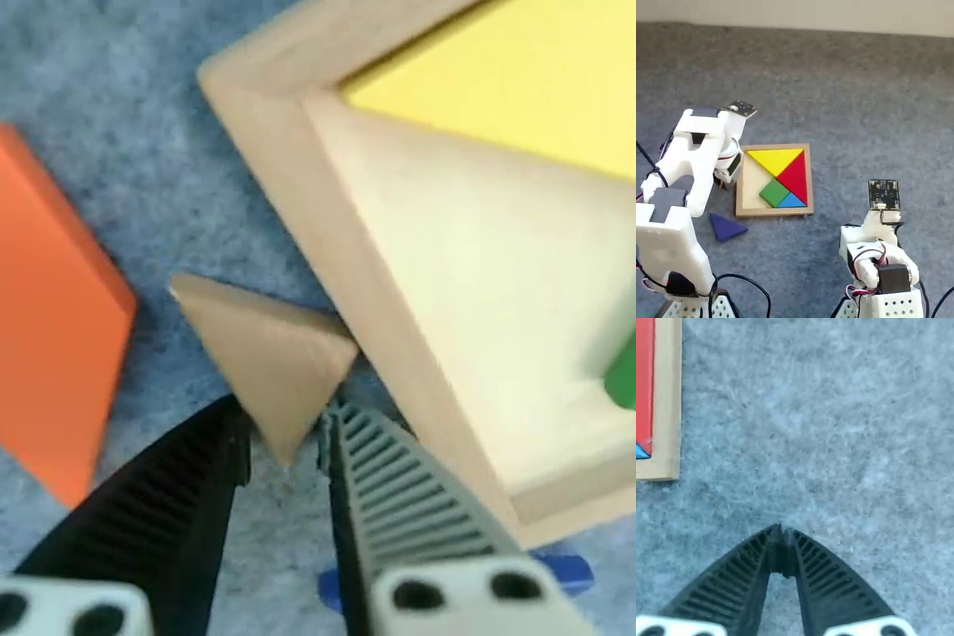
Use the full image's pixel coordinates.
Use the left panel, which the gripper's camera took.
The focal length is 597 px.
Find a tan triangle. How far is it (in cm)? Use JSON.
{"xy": [265, 355], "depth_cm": 10.4}
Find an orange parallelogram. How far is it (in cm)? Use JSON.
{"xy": [36, 312], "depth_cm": 9.5}
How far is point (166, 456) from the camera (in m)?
0.102
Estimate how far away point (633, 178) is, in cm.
8.5
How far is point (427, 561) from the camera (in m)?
0.080
